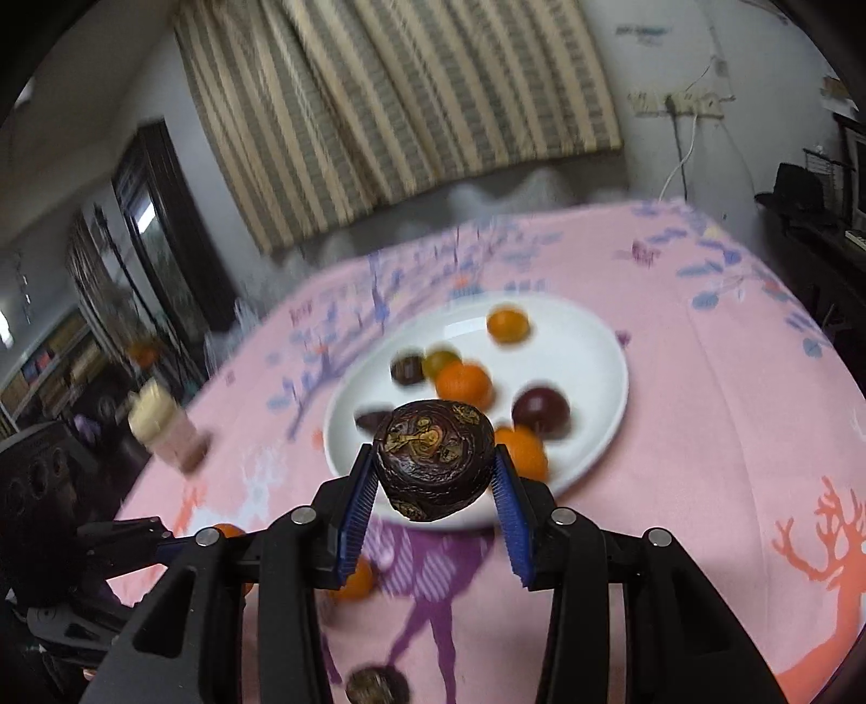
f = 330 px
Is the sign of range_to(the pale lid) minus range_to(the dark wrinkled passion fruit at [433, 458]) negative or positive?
positive
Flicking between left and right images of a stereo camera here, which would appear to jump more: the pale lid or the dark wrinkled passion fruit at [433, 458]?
the dark wrinkled passion fruit
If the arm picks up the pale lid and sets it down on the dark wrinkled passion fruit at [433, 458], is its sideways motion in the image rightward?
yes
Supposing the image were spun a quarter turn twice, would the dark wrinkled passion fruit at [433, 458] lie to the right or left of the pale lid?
left
